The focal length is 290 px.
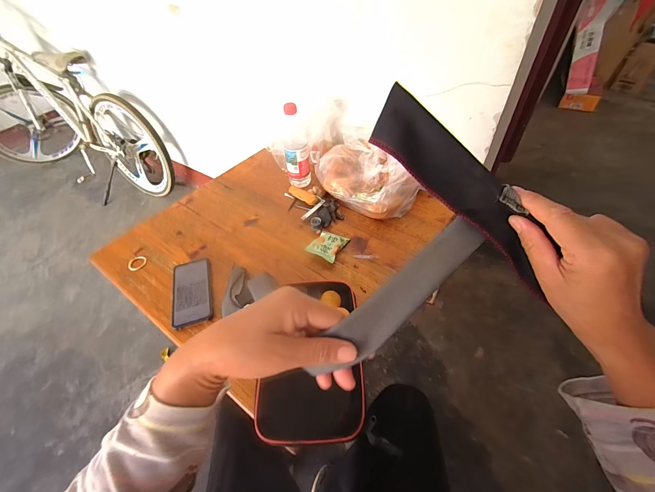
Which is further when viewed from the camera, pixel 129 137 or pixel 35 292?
pixel 129 137

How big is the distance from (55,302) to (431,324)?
1640 millimetres

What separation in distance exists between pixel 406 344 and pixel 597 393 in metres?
0.82

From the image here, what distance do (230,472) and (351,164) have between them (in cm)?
70.3

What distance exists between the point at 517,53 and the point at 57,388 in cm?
172.7

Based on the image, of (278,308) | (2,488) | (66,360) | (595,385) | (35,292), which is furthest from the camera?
(35,292)

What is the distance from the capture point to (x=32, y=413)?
1.03 metres

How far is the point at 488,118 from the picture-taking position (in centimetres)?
62.7

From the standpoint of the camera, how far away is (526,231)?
0.26 m

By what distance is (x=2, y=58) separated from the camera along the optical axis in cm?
171.3

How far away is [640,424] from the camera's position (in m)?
0.24

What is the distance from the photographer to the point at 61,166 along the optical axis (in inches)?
82.94

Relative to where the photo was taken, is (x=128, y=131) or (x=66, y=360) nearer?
(x=66, y=360)

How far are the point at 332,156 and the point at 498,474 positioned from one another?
1.03 meters

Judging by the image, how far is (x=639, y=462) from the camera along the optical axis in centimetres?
24.7

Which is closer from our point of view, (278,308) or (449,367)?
(278,308)

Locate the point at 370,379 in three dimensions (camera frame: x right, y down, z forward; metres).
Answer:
(0.149, 0.458, 0.996)

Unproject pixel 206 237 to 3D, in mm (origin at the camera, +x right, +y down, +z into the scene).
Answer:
(-304, -20, 727)

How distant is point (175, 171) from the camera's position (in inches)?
67.98

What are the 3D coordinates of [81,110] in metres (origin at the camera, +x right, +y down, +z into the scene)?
(-1.445, -0.798, 1.704)

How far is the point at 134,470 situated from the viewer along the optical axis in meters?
0.23

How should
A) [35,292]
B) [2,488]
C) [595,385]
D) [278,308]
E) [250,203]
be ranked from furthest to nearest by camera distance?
1. [35,292]
2. [2,488]
3. [250,203]
4. [595,385]
5. [278,308]

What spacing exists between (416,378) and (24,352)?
152.0 cm
